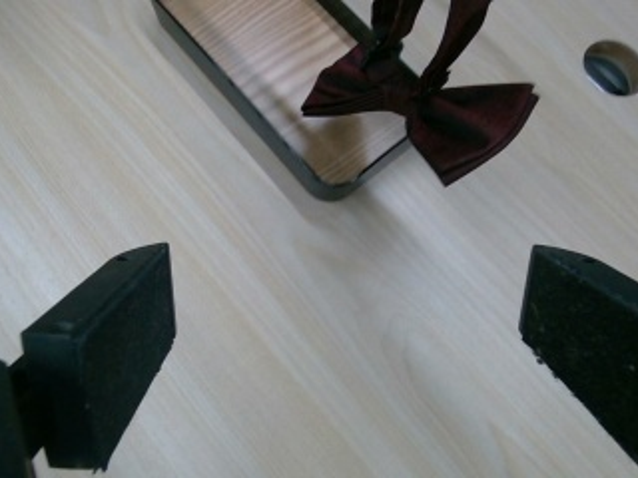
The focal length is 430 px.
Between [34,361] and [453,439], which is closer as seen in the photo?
[34,361]

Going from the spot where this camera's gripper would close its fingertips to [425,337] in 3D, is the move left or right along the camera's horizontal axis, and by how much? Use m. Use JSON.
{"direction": "right", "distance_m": 0.057}

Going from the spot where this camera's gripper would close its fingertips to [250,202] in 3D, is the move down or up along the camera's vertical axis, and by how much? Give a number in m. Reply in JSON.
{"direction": "up", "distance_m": 0.030}

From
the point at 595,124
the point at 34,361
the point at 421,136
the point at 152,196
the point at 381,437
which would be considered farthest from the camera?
the point at 595,124

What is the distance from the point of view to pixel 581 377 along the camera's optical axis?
0.081 metres

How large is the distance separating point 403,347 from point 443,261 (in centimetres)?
6.0

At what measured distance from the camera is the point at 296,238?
0.272 m

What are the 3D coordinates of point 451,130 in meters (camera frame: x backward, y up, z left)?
(-0.195, 0.049, -0.059)

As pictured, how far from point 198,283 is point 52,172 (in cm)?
12.0

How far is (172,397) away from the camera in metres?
0.241

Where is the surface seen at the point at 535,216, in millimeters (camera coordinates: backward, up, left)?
(-290, 15, -144)

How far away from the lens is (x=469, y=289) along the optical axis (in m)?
0.273

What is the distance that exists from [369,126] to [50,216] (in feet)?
0.690

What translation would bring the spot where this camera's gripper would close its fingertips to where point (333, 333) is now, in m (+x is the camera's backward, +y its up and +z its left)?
(-0.145, -0.050, -0.002)

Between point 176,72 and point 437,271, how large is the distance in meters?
0.222

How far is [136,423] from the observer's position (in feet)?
0.774

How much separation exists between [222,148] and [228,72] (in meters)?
0.054

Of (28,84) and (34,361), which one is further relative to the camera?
(28,84)

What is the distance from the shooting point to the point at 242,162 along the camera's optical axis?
0.283 metres

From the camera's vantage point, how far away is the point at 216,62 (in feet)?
0.918

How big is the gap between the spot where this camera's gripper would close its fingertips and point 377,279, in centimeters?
16.0

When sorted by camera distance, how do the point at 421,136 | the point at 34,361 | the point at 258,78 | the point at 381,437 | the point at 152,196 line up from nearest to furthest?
the point at 34,361
the point at 421,136
the point at 381,437
the point at 152,196
the point at 258,78

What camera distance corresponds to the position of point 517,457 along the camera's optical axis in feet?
0.814

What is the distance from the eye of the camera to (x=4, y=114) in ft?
0.916

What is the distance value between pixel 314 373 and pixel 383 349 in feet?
0.143

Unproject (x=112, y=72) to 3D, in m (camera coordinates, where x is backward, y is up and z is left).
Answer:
(-0.294, 0.115, 0.142)

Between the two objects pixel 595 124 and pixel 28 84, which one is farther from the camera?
pixel 595 124
